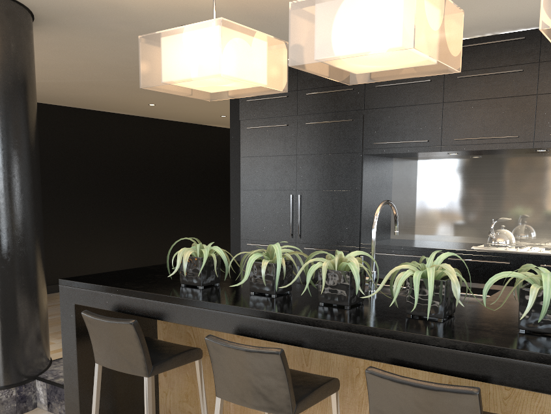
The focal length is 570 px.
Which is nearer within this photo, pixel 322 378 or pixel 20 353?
pixel 322 378

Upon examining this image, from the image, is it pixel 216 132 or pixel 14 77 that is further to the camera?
pixel 216 132

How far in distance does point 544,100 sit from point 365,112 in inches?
58.0

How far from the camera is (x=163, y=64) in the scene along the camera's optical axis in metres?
2.89

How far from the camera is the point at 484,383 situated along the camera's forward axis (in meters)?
2.31

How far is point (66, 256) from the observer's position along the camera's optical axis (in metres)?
8.55

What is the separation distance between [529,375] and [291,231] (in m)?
4.21

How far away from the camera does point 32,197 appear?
3.95m

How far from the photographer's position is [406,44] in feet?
7.20

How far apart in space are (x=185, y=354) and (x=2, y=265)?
167 cm

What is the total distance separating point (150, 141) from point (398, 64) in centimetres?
785

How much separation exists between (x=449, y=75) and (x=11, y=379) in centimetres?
408

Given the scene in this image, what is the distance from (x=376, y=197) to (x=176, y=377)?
3.02 metres

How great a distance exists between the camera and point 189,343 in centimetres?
324

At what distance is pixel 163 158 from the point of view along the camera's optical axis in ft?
33.5

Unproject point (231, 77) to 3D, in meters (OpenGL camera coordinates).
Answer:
(-0.21, 0.59, -2.74)

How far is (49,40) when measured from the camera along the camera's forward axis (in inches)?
191

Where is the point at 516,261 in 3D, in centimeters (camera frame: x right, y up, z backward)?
(192, -44, -463)

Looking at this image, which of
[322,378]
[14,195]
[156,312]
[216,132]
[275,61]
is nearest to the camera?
[322,378]

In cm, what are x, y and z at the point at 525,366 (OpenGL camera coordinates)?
(74, -47, -168)

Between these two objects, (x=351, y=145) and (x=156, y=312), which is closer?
(x=156, y=312)

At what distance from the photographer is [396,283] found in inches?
84.0

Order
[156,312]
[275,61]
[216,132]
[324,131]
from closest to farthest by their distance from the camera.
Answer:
[156,312] → [275,61] → [324,131] → [216,132]
